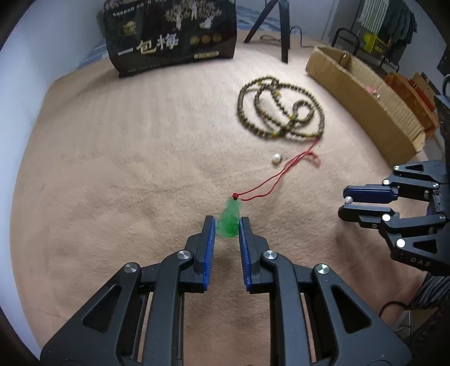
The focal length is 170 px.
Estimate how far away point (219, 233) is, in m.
0.128
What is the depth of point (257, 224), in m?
0.141
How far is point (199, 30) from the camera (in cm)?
21.5
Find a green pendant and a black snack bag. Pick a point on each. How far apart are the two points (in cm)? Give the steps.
Green pendant: at (227, 226), depth ≈ 12.2 cm
Black snack bag: at (194, 33), depth ≈ 21.9 cm
Difference across the image ≈ 28.9 cm
Depth difference = 21.9 − 12.2 = 9.7 cm
Straight-line distance = √(difference across the image² + depth difference²) = √(28.9² + 9.7²) = 30.5 cm
